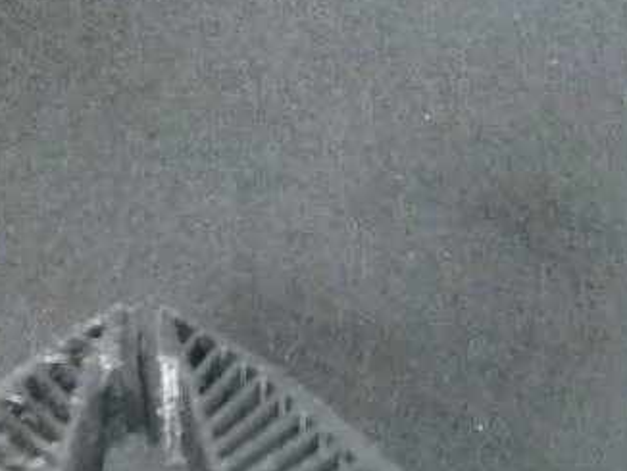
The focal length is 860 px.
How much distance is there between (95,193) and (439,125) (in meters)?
0.081

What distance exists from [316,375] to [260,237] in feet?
0.101

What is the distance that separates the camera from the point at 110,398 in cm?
11.7

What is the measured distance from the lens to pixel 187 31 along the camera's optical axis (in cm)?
19.1

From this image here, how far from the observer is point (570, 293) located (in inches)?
7.97

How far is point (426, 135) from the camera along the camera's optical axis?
20.2cm

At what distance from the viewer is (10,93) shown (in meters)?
0.173

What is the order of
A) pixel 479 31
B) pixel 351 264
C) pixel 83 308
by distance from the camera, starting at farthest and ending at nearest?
pixel 479 31
pixel 351 264
pixel 83 308

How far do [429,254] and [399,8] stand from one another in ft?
0.200

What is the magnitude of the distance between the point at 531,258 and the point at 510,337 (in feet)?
0.065

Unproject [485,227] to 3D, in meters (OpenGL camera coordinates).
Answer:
(0.039, 0.002, -0.200)

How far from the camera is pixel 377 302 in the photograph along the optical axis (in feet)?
0.612

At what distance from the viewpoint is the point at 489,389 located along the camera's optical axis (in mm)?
189

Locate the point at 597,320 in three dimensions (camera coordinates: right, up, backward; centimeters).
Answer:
(6.4, -1.9, -20.3)

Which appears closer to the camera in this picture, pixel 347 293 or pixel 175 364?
pixel 175 364

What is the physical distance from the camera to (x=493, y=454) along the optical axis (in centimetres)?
18.5

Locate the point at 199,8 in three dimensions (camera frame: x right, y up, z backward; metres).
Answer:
(-0.026, 0.051, -0.193)

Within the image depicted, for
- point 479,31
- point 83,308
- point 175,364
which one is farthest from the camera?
point 479,31

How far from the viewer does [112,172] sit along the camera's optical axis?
17.6 cm

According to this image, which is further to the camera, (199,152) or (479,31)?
(479,31)

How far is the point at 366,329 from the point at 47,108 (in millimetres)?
81

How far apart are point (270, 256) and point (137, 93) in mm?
45

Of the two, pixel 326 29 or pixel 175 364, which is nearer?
pixel 175 364
